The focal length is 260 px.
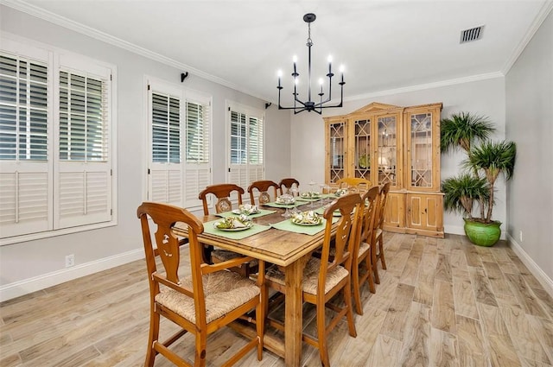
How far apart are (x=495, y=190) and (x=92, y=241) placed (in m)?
5.75

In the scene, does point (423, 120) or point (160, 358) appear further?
point (423, 120)

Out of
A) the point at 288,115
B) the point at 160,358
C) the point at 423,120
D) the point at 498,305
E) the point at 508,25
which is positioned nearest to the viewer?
the point at 160,358

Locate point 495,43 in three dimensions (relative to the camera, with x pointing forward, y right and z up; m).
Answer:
(3.14, 2.67, 1.70)

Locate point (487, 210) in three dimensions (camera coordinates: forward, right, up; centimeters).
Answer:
(410, 335, -43)

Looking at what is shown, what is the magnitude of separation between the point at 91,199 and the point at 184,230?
181 centimetres

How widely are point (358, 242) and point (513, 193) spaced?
10.6 ft

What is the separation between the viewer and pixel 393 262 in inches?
126

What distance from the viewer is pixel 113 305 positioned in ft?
7.38

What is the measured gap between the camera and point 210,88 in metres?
4.22

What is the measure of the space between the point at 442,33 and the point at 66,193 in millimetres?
4428

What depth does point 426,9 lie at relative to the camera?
2465 millimetres

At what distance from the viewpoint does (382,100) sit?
5.09 metres

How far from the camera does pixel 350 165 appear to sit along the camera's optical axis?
4.96 metres

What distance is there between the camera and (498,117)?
4.12m

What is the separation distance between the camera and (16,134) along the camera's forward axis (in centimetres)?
235

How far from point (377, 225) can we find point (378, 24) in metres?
2.10

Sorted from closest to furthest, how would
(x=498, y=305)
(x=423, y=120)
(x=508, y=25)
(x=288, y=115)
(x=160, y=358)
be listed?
(x=160, y=358) < (x=498, y=305) < (x=508, y=25) < (x=423, y=120) < (x=288, y=115)

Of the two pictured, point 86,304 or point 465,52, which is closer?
point 86,304

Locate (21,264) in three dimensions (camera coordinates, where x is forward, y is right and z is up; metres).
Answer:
(2.41, -2.38, -0.76)

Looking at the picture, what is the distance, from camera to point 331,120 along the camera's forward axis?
204 inches

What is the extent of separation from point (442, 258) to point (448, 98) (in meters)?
2.84

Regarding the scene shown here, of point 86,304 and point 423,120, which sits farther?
point 423,120
